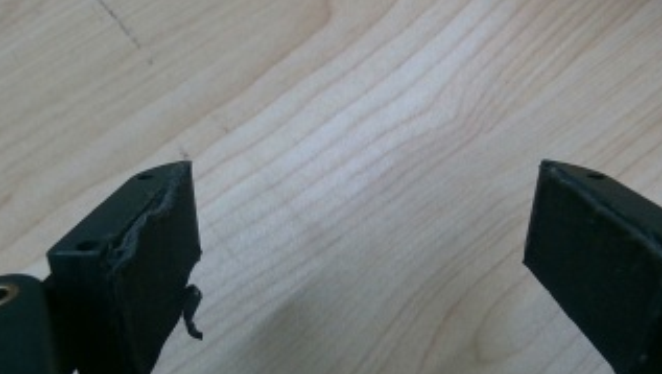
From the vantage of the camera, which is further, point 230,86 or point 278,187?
point 230,86

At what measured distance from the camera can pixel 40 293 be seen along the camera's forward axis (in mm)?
65

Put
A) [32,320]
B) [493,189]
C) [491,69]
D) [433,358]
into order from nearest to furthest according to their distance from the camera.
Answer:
[32,320] → [433,358] → [493,189] → [491,69]

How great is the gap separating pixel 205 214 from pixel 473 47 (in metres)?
0.10

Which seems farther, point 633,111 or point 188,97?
point 188,97

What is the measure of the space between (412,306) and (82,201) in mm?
106

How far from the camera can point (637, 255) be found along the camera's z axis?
70 millimetres

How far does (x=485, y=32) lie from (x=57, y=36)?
16.5 cm

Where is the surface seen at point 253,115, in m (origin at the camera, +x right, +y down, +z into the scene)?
(-0.026, -0.024, 0.152)

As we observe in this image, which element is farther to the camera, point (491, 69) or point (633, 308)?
point (491, 69)

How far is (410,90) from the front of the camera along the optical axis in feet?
0.49

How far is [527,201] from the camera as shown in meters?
0.13

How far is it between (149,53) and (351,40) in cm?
7.6

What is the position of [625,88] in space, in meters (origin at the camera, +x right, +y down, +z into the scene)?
(0.093, -0.031, 0.142)

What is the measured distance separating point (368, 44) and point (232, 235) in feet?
0.27

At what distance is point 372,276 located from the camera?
12.2cm

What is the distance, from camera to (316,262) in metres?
0.13

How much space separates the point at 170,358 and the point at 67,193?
0.07m

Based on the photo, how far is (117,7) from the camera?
0.610 ft

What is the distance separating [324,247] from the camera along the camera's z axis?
127 mm

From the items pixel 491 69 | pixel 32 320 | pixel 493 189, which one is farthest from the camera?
pixel 491 69

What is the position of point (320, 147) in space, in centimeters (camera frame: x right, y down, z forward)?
(-0.3, -1.2, 14.4)

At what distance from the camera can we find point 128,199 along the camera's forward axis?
0.08m
